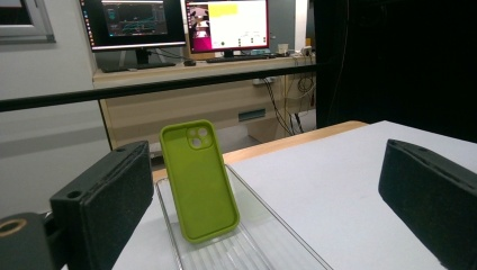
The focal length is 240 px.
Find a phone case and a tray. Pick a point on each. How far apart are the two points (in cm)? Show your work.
Phone case: at (204, 200), depth ≈ 31.7 cm
Tray: at (262, 245), depth ≈ 29.6 cm
Offset across the image ≈ 8.9 cm
Depth offset = 31.7 - 29.6 = 2.1 cm
Total distance = sqrt(offset across the image^2 + depth offset^2) = sqrt(8.9^2 + 2.1^2) = 9.1 cm
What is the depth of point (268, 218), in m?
0.341
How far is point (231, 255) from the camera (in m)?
0.283
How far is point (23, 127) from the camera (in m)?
1.131
